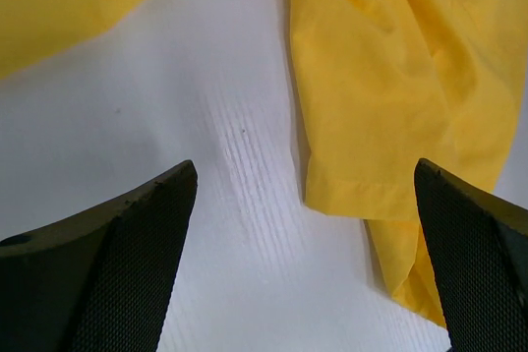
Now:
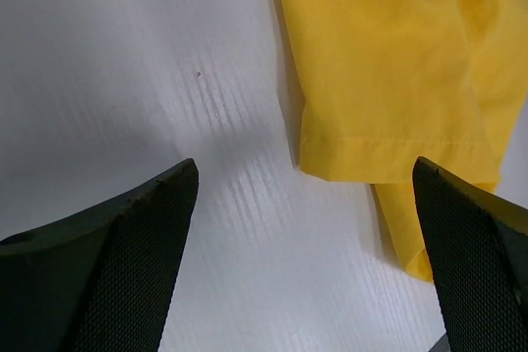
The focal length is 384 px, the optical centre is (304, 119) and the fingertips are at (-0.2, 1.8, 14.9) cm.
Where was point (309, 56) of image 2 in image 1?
[314, 119]
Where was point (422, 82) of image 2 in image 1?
[406, 138]
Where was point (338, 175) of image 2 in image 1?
[336, 210]
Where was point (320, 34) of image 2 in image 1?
[323, 102]
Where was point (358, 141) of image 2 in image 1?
[352, 184]
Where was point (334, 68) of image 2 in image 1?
[334, 127]
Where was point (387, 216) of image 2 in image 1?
[378, 248]
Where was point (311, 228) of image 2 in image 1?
[313, 257]
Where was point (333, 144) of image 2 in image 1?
[332, 185]
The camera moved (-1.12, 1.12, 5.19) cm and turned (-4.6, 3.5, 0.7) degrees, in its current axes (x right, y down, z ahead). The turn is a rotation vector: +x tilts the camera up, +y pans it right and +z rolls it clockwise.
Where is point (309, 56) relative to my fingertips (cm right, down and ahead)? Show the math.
Same point in image 1: (314, 119)
Lens distortion: small
Corrected for the turn = (314, 119) rotated by (4.6, -3.5, -0.7) degrees = (290, 88)
Parallax in y = 88 - 56 = 32 px
Pixels from centre = 88 - 119 = -31 px
Depth = (focal length * move down - pixels from centre * move ahead) / parallax = (384 * 1.12 - (-31) * 5.19) / 32 = (430.08 - (-160.89)) / 32 = 590.97 / 32 = 18.5 cm
Right of the camera = (x - centre x) * depth / focal length = (309 - 304) * 18.5 / 384 = 0.2 cm
Down from the camera = (y - centre y) * depth / focal length = (56 - 119) * 18.5 / 384 = -3.0 cm
From the fingertips = (right, down, depth) - fingertips = (0.2, -3.0, 18.5) - (-0.2, 1.8, 14.9) = (0.4, -4.8, 3.6) cm
Is that point where the fingertips would close? no
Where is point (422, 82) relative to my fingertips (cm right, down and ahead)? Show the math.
Same point in image 1: (406, 138)
Lens distortion: small
Corrected for the turn = (406, 138) rotated by (4.6, -3.5, -0.7) degrees = (381, 106)
Parallax in x = 381 - 422 = -41 px
Pixels from centre = 381 - 304 = 77 px
Depth = (focal length * move right - pixels from centre * move ahead) / parallax = (384 * (-1.12) - 77 * 5.19) / (-41) = (-430.08 - 399.63) / (-41) = -829.71 / (-41) = 20.2 cm
Right of the camera = (x - centre x) * depth / focal length = (422 - 304) * 20.2 / 384 = 6.2 cm
Down from the camera = (y - centre y) * depth / focal length = (82 - 119) * 20.2 / 384 = -1.9 cm
From the fingertips = (right, down, depth) - fingertips = (6.2, -1.9, 20.2) - (-0.2, 1.8, 14.9) = (6.4, -3.7, 5.3) cm
Is that point where the fingertips would close? no
